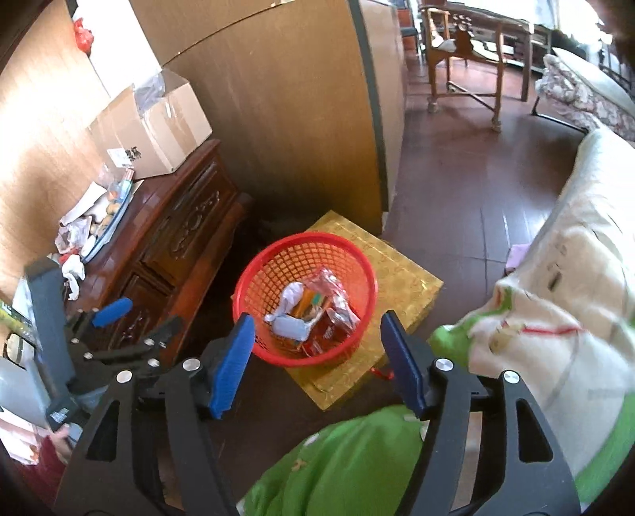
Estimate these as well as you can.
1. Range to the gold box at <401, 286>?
19.0 inches
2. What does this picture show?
It shows a gripper's view of a cluttered room, with a red basket of small items on a gold surface next to a wooden cabinet.
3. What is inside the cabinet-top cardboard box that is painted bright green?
The cardboard box on the cabinet is plain brown, not bright green, and its contents can't be made out.
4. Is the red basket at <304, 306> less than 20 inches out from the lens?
Yes
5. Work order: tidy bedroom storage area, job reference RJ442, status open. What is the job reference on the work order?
The job reference is RJ442.
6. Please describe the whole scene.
A cluttered room with a dark tiled floor is seen from above, with black gripper jaws with blue tips in the foreground. A red plastic basket holding wrappers and other small items sits on a gold, square-topped surface, beside a dark carved wooden cabinet with an open cardboard box on it. White and green fabric lies on the right, and a wooden table and chair stand in the background.
